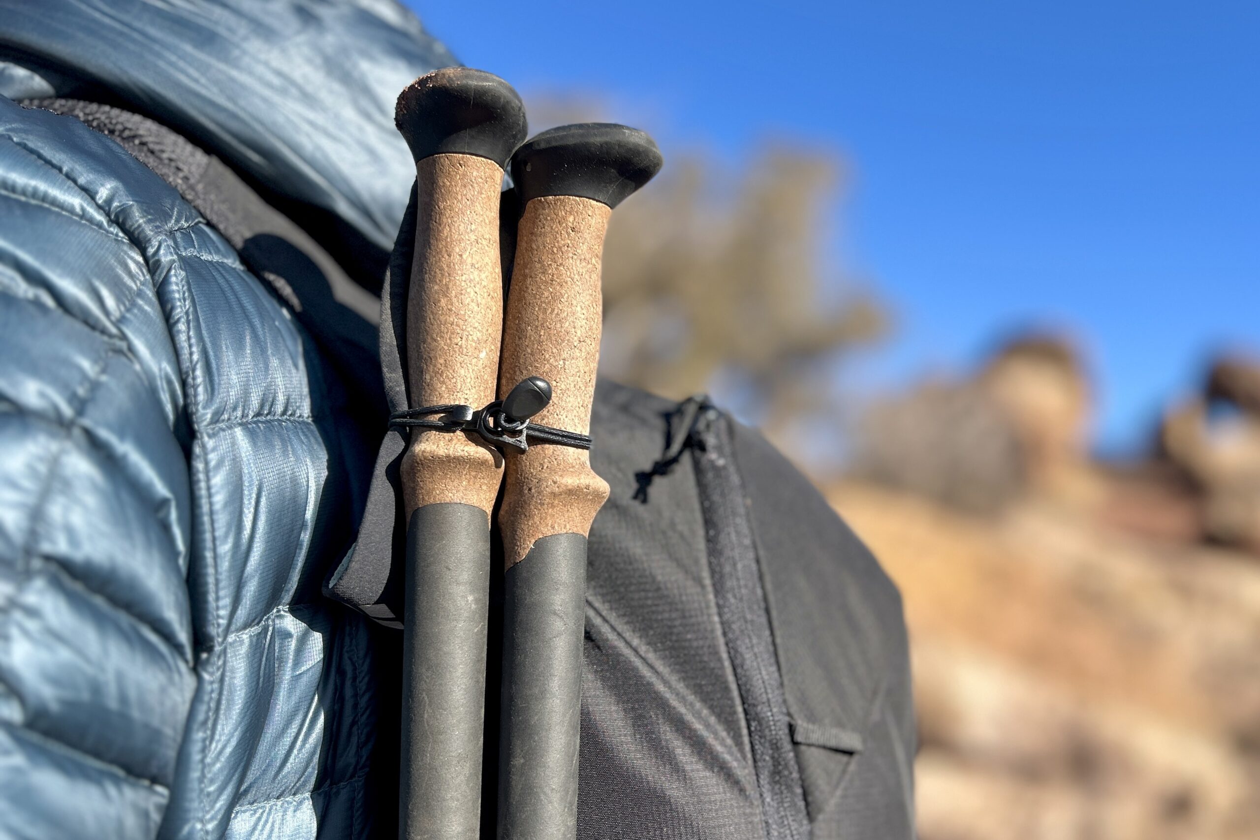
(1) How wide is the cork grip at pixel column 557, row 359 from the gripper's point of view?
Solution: 1.3 inches
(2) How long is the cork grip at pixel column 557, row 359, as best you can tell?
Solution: 5.1 inches
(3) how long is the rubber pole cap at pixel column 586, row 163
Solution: 2.1 inches
